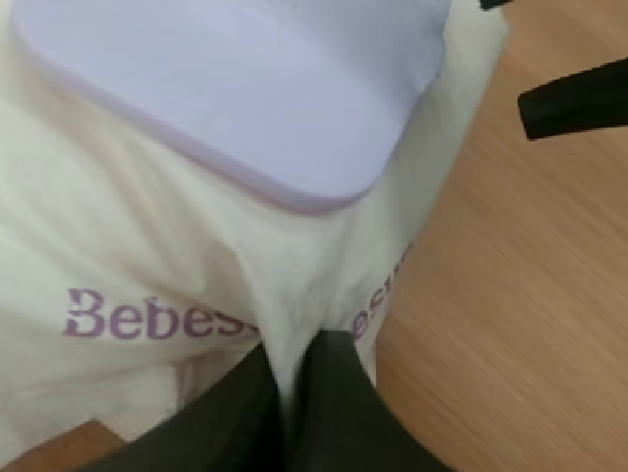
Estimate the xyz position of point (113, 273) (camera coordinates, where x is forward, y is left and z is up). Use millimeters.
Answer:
(117, 37, -7)

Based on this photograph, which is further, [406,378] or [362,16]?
[406,378]

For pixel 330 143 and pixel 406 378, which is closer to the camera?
pixel 330 143

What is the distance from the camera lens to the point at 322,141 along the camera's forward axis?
0.116 m

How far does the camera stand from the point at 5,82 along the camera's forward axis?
0.382 feet

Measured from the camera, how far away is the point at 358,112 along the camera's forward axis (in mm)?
124

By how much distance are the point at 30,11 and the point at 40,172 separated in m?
0.028

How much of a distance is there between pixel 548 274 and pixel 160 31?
177mm

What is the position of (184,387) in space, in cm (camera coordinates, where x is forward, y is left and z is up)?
(13.5, 2.7, -3.2)

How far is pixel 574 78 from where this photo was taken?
0.401 ft

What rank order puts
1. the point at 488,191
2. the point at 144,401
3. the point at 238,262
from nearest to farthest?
the point at 238,262 < the point at 144,401 < the point at 488,191

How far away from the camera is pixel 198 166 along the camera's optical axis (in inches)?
4.32

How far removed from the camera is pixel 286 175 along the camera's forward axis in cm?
11.0

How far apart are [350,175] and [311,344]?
0.107 ft

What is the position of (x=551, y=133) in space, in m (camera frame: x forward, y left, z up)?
(0.128, -0.053, 0.023)

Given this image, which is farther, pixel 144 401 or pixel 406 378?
pixel 406 378

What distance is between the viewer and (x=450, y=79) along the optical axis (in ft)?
0.517

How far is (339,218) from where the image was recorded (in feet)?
0.399

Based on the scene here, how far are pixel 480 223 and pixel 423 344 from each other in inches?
2.38

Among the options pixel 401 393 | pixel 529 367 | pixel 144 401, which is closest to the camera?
pixel 144 401

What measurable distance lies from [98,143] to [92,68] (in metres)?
0.013

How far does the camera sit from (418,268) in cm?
20.9

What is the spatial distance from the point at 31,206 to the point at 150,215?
2.2 cm
